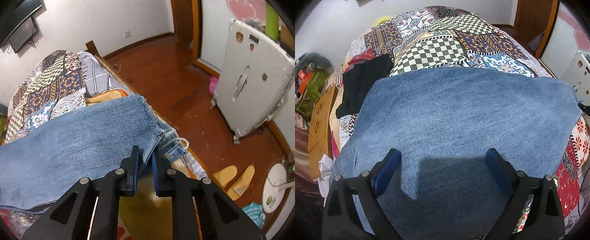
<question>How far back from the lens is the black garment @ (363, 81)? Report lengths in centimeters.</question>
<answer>34.2 cm</answer>
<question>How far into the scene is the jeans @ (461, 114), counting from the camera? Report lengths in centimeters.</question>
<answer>12.6 cm</answer>
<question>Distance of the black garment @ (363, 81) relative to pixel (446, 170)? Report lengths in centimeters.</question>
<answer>44.1 cm</answer>
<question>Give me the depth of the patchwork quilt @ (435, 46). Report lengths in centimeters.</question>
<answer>24.9 cm</answer>
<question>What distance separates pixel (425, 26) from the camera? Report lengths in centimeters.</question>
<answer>38.9 cm</answer>
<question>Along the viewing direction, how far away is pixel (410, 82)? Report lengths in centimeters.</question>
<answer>15.5 cm</answer>
